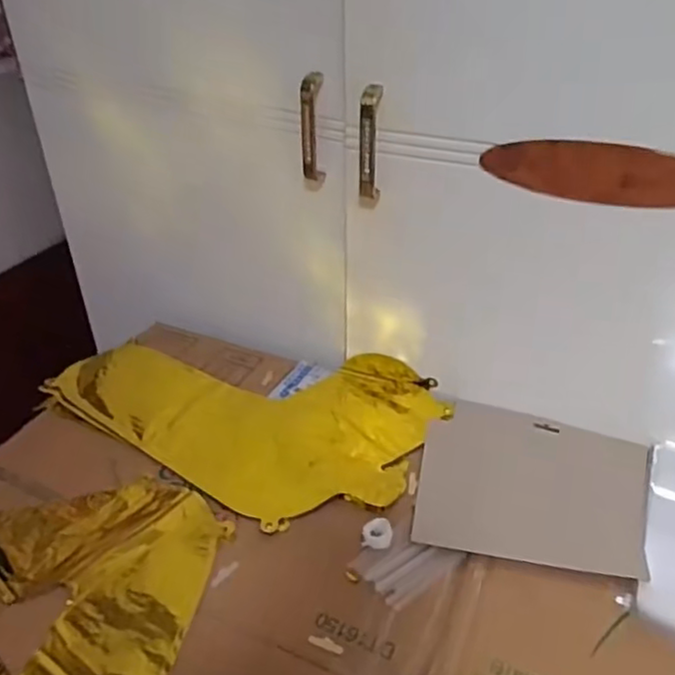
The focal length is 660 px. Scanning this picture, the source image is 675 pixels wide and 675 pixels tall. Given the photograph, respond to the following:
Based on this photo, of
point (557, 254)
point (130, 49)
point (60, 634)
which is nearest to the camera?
point (60, 634)

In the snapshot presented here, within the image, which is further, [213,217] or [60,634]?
[213,217]

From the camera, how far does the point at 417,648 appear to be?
49.7 cm

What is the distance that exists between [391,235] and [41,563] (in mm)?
458

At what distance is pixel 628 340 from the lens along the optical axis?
66.7 cm

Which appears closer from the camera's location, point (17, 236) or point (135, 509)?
point (135, 509)

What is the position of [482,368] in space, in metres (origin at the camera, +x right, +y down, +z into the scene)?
(0.160, 0.035, 0.726)

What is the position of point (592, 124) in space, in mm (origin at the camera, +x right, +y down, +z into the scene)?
(271, -227, 702)

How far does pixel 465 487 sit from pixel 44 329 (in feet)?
2.63

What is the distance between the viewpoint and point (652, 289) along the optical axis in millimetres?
645

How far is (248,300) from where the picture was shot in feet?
2.94

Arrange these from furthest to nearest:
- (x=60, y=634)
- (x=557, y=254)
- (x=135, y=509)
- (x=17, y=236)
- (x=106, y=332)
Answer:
(x=17, y=236)
(x=106, y=332)
(x=557, y=254)
(x=135, y=509)
(x=60, y=634)

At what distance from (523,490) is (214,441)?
31.7 centimetres

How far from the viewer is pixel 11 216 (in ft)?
3.95

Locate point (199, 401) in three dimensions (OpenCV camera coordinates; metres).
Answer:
(-0.154, 0.072, 0.736)

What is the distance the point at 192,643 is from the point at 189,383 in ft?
1.04

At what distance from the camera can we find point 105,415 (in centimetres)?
72.2

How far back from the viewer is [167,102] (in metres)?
0.82

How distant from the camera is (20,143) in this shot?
1.18 metres

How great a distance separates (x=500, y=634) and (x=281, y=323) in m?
0.48

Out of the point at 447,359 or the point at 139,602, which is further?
the point at 447,359

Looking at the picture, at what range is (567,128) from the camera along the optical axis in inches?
27.84

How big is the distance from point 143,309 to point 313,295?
0.29 meters
